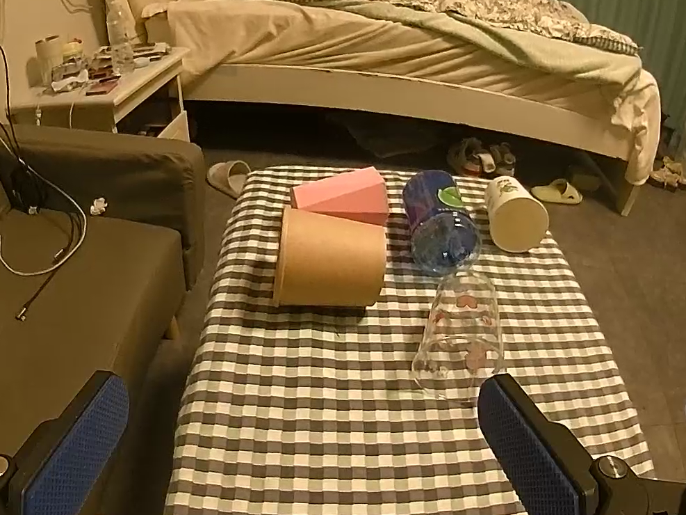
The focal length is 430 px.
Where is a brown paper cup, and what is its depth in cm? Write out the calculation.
Position in the image: (331, 259)
Edge pixels: (279, 255), (384, 269)
Size in pixels = √((384 - 279)² + (269 - 255)²) = 106 px
Actual size ≈ 8.7 cm
Depth = focal length × actual size / size in pixels = 430 × 8.7 / 106 = 35.3 cm
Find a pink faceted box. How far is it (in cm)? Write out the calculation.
Position in the image: (354, 194)
Edge pixels: (305, 183), (386, 198)
Size in pixels = √((386 - 305)² + (198 - 183)²) = 82 px
Actual size ≈ 8.7 cm
Depth = focal length × actual size / size in pixels = 430 × 8.7 / 82 = 45.6 cm
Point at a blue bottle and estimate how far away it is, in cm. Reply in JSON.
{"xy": [443, 228], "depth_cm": 39.4}
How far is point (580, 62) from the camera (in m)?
1.114
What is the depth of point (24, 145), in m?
0.773
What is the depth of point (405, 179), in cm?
55.8
